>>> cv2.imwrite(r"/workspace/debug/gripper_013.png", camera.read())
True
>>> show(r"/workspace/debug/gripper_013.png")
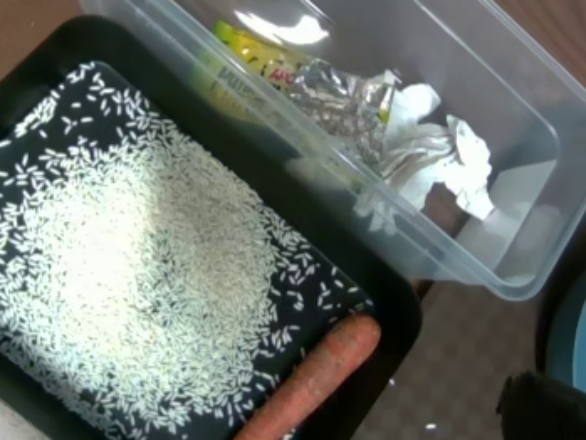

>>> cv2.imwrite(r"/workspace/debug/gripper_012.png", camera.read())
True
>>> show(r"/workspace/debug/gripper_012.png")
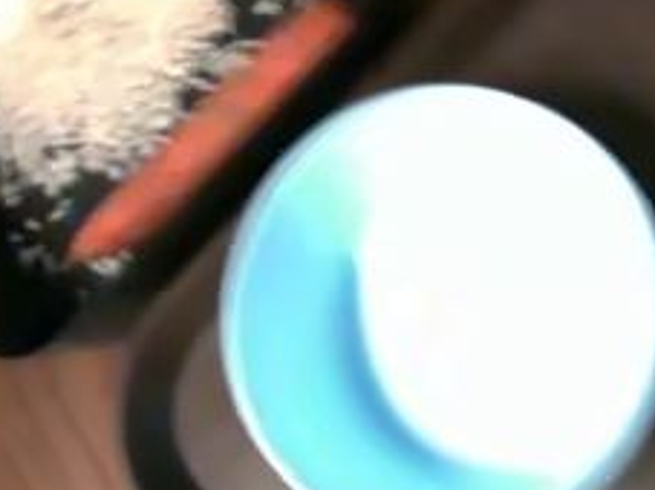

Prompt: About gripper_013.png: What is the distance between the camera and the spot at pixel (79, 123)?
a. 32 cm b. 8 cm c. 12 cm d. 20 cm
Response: a

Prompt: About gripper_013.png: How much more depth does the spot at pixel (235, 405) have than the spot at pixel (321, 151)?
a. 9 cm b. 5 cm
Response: b

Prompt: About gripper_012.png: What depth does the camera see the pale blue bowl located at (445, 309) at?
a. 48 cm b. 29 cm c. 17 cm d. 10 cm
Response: b

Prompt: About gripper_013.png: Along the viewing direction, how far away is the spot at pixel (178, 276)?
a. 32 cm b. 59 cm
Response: a

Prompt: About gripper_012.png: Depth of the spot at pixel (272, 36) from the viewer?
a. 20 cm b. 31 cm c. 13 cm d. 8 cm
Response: b

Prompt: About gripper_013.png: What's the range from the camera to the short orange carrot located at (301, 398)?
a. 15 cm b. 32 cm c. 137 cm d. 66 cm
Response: b

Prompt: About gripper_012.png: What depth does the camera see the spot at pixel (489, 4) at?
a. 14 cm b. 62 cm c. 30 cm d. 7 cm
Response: c

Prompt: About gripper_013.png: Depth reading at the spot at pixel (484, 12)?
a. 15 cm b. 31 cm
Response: b

